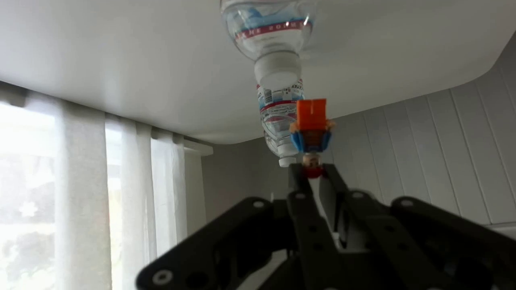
After turning the picture upside down, would the bottle cap at x=278, y=65 end up nearer the bottom edge than the toy minifigure?
(A) yes
(B) no
(A) yes
If a printer prints this photo starting from its top edge, which of the toy minifigure or the bottle cap at x=278, y=65 gets printed first?
(A) the toy minifigure
(B) the bottle cap
(B) the bottle cap
